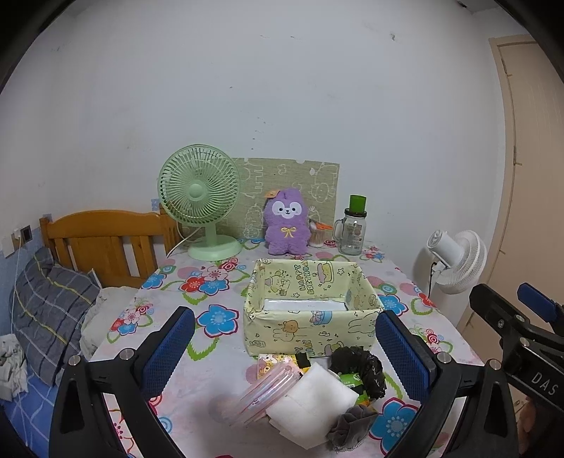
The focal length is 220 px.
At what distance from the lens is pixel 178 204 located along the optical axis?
48.9 cm

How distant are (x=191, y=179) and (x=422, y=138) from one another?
33.45 inches

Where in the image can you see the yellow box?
[310,317]

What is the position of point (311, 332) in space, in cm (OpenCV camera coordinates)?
(3.7, 11.6, 27.5)

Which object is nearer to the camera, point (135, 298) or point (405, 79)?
point (135, 298)

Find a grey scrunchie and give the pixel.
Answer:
(347,428)

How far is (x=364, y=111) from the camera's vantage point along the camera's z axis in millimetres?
625

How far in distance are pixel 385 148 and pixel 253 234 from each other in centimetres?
58.8

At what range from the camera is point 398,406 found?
0.677 ft

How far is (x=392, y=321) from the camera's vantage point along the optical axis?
9.2cm

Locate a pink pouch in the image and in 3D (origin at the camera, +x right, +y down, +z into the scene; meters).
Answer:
(264, 391), at (-0.022, 0.167, 0.208)

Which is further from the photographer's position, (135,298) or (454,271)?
(454,271)

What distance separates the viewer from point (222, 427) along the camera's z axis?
18.7cm

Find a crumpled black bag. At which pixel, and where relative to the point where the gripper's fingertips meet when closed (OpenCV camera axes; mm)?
(360, 366), offset (103, 129, 118)

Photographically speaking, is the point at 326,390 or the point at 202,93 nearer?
the point at 326,390

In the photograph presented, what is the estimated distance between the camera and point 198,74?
1.729 feet

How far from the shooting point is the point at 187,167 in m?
0.455

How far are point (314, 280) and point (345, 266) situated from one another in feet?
0.214

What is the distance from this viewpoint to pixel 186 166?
45.4 cm

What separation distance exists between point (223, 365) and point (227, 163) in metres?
0.431

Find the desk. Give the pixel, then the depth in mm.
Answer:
[219,370], 272 mm

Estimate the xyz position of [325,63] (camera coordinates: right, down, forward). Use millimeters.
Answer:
(143, -635, 546)
